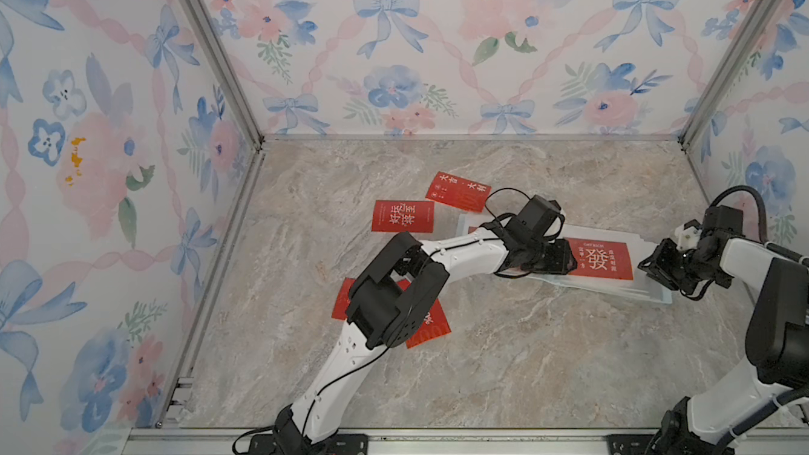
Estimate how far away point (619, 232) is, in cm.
105.2
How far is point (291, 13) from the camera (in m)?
0.988
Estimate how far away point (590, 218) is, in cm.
107.3
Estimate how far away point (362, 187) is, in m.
1.129
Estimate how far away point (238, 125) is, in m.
1.187
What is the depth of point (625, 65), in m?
1.094
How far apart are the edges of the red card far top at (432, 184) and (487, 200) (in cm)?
14.2
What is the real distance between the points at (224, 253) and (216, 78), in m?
0.412
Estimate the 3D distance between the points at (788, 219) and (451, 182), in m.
0.716
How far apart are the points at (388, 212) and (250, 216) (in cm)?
33.5
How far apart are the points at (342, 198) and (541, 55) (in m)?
0.590
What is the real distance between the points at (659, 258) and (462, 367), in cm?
43.0
